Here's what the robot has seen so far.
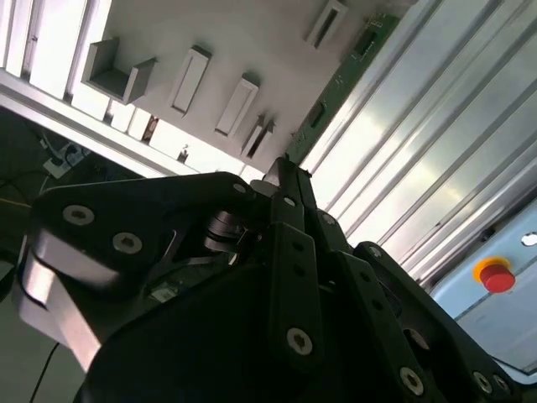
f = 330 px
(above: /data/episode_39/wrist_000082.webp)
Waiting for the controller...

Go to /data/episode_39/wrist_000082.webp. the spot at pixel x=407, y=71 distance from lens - 0.286 metres.
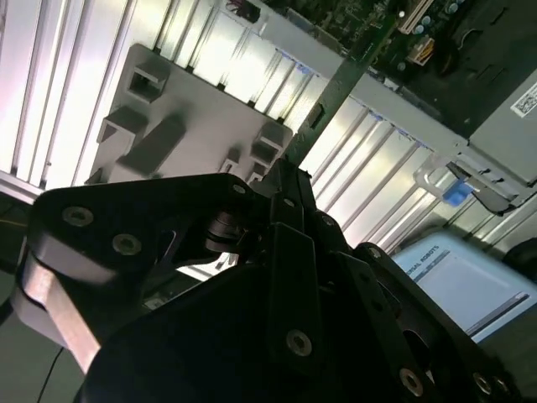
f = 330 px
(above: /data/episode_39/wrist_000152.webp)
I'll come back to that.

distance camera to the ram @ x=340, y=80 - 0.167 metres.
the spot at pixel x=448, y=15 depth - 0.316 metres.
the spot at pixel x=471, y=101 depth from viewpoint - 0.246 metres.
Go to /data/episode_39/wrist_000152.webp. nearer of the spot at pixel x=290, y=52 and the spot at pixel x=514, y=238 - The spot at pixel x=290, y=52.
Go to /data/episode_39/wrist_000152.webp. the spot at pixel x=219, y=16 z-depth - 0.345 metres.
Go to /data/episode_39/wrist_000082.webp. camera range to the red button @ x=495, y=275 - 0.332 metres.
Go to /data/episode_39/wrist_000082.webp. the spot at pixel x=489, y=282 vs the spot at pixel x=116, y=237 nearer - The spot at pixel x=116, y=237.
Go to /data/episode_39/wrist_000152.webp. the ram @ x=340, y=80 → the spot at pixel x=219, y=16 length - 0.237 metres.
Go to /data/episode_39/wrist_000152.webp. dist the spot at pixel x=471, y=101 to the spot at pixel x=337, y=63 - 0.117 metres.
